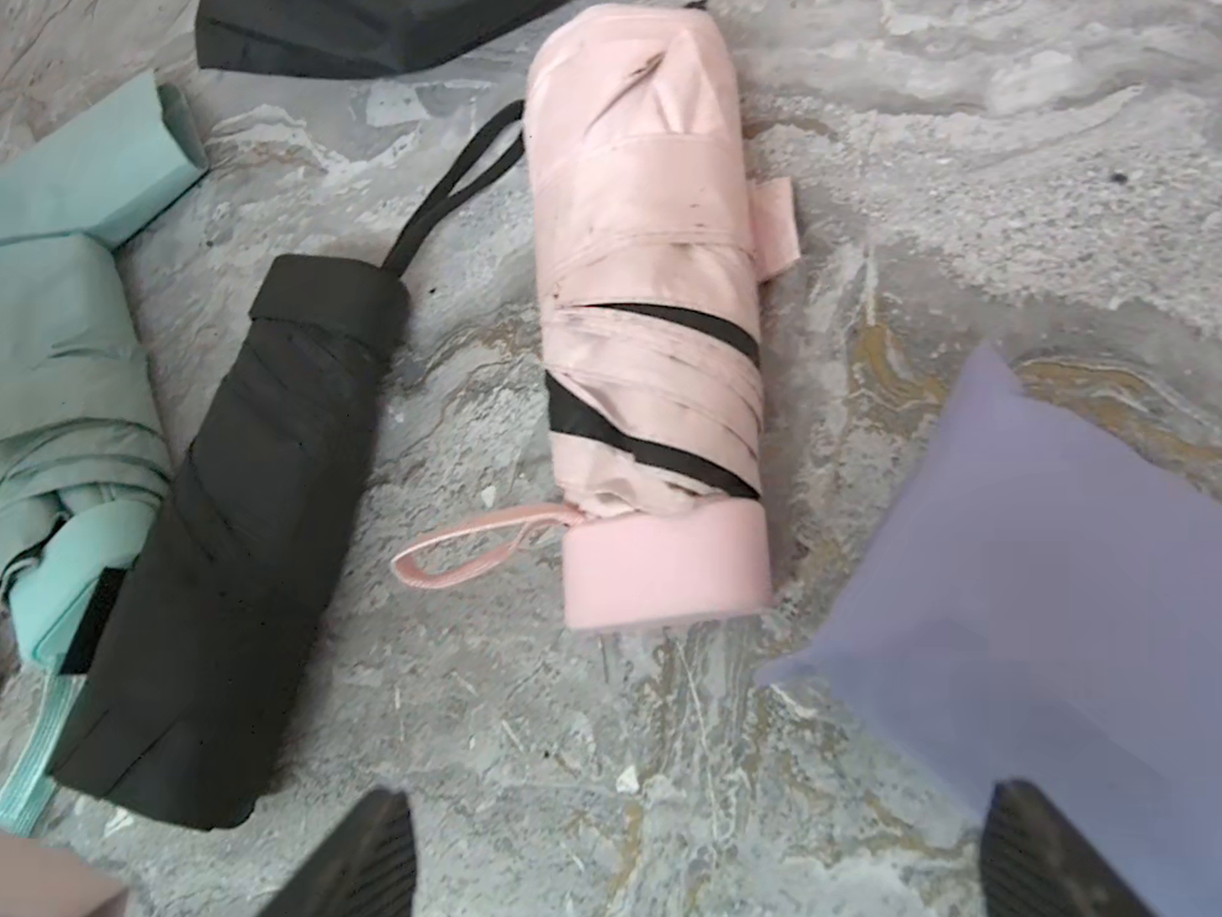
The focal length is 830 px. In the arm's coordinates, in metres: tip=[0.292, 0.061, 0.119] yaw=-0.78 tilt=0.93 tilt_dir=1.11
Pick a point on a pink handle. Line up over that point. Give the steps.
Pink handle: pixel (549, 514)
Going straight down, the gripper lands at: (897, 792)
Gap right in the picture ≈ -0.077 m
Gap up in the picture ≈ 0.058 m
Picture right, in the arm's axes = (cos(yaw), sin(yaw)) = (cos(-0.78), sin(-0.78)) = (0.711, -0.703)
Picture up, in the arm's axes = (-sin(yaw), cos(yaw)) = (0.703, 0.711)
Move = gap right * picture right + gap up * picture up = -0.077 * (0.711, -0.703) + 0.058 * (0.703, 0.711) = (-0.014, 0.095) m
New position = tip + move = (0.292, 0.061) + (-0.014, 0.095) = (0.278, 0.156) m
Length of the move = sqrt((-0.014)^2 + 0.095^2) = 0.096 m
Already lined up (within 0.02 m)? 0.096 >= 0.02, so no
